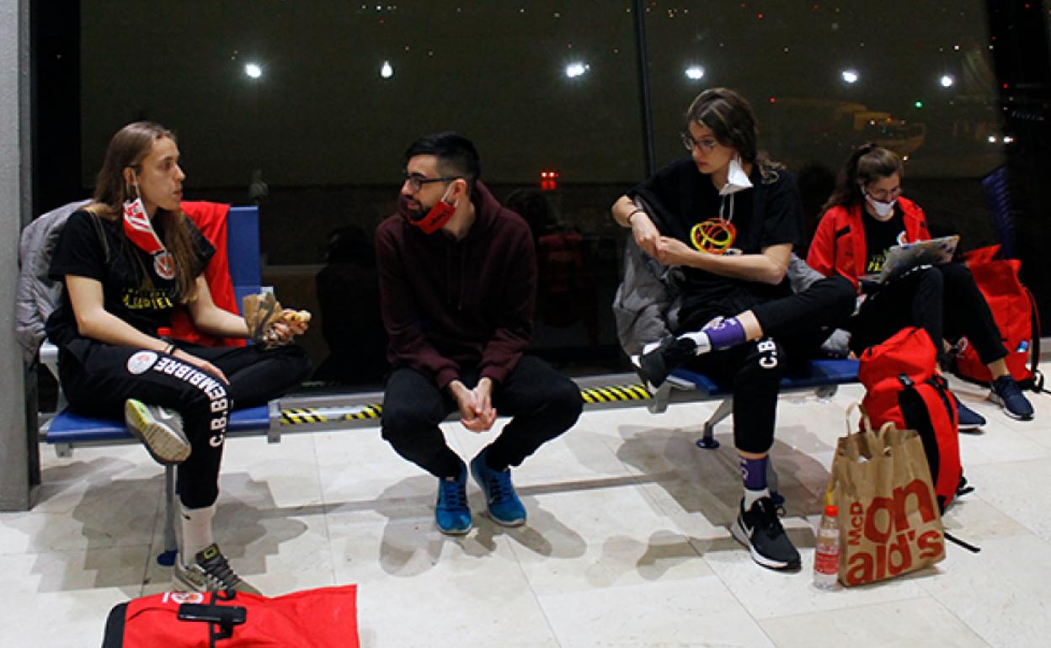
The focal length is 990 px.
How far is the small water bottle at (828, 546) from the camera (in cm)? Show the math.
Endpoints: (829, 504), (825, 589)
Actual size ≈ 23.4 cm
Apparent size = √((829 − 825)² + (589 − 504)²) = 85 px
Distance from the camera = focal length × actual size / apparent size = 990 × 23.4 / 85 = 272.5 cm
